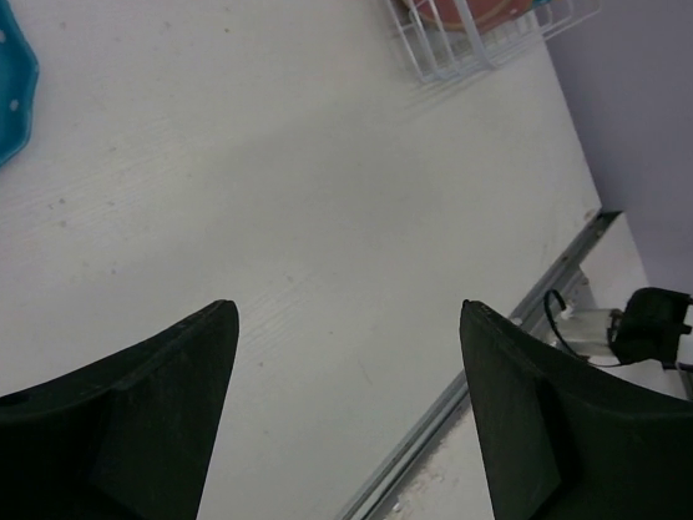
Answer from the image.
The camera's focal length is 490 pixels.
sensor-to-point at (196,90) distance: 40cm
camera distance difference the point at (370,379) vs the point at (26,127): 18cm
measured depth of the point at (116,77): 36cm
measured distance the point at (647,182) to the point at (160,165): 77cm
